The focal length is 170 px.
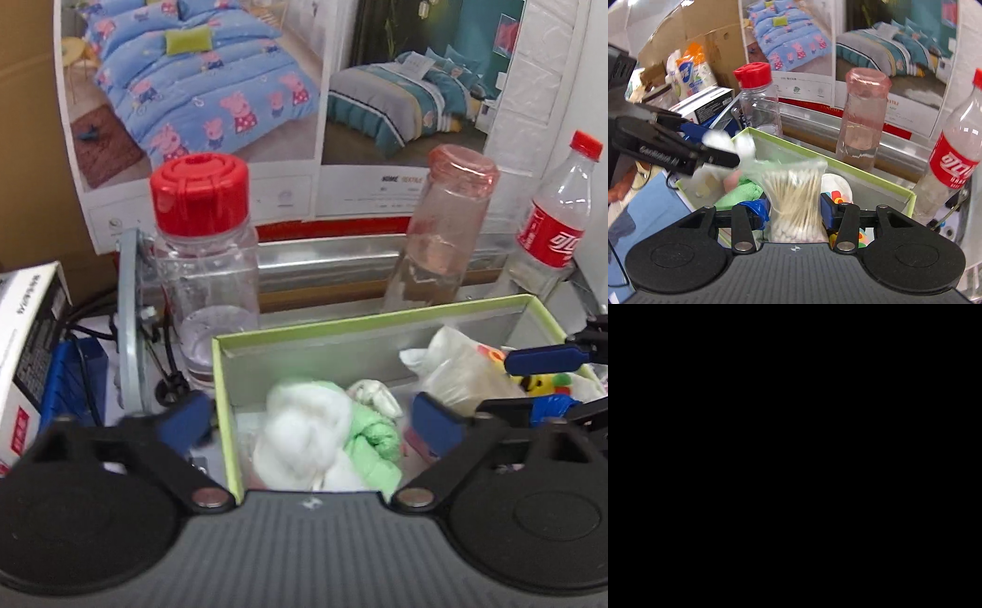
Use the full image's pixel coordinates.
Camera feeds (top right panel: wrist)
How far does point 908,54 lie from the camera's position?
0.627ft

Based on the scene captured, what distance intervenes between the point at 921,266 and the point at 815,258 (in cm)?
3.7

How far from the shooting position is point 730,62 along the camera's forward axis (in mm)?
405

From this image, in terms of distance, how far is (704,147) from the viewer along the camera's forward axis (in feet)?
0.453

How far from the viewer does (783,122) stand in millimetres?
333

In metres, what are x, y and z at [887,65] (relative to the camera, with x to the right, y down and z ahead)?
(0.145, -0.138, 0.223)

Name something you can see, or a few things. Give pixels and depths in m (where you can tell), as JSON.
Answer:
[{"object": "cola bottle", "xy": [951, 164]}, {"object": "red-capped clear jar", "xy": [760, 98]}, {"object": "green cloth", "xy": [739, 192], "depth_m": 0.214}, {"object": "green-rimmed box", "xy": [877, 179], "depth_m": 0.189}, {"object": "pink bottle", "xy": [863, 117], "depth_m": 0.185}]

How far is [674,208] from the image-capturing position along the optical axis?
0.939 ft

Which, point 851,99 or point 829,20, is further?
point 829,20

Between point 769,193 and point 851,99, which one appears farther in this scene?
point 851,99

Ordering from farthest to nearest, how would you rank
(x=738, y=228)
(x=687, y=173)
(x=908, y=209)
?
(x=908, y=209) > (x=687, y=173) > (x=738, y=228)

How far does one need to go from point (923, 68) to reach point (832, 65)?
0.156 meters

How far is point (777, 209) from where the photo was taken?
128 mm

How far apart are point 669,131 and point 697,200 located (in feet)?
0.506

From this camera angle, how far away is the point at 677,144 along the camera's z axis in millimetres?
115

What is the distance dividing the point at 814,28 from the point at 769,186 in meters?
0.264

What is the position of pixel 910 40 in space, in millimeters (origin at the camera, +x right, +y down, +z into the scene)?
(170, -166, 174)

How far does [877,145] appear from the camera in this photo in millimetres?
203
